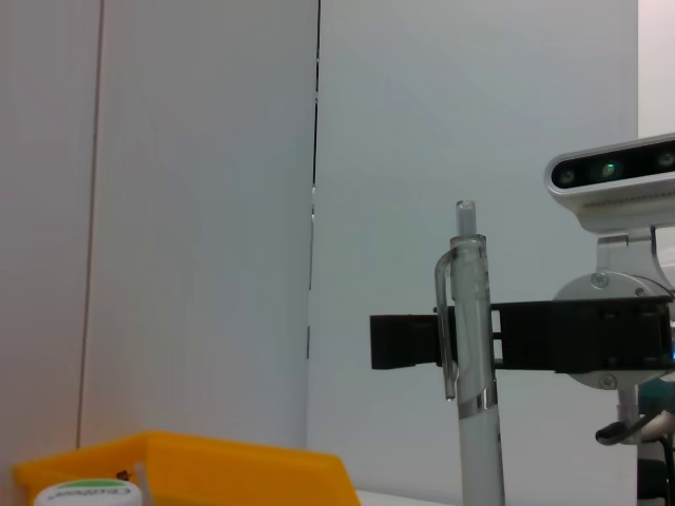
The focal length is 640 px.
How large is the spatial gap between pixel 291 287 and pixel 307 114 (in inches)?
9.38

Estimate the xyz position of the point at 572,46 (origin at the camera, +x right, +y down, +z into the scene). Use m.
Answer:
(0.290, -0.251, 0.778)

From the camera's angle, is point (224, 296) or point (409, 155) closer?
point (224, 296)

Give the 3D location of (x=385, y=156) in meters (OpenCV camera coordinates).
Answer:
(0.073, -0.132, 0.852)

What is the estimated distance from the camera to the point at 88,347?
50.2 centimetres

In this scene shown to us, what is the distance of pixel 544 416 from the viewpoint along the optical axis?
0.752 meters

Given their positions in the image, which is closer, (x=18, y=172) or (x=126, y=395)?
(x=18, y=172)

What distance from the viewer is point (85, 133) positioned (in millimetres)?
501

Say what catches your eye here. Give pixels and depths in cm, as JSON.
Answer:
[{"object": "thin dark panel joint", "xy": [315, 130], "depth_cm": 89.3}]

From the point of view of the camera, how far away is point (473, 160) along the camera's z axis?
0.809m

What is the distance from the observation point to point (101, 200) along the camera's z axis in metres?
0.516

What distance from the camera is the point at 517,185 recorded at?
30.96 inches

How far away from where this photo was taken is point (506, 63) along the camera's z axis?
0.804 metres

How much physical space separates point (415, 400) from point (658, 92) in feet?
5.809

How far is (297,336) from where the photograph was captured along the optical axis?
842 millimetres

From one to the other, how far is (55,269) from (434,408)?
0.498 m

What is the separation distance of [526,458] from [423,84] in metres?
0.480

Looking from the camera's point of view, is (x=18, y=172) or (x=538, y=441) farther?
(x=538, y=441)
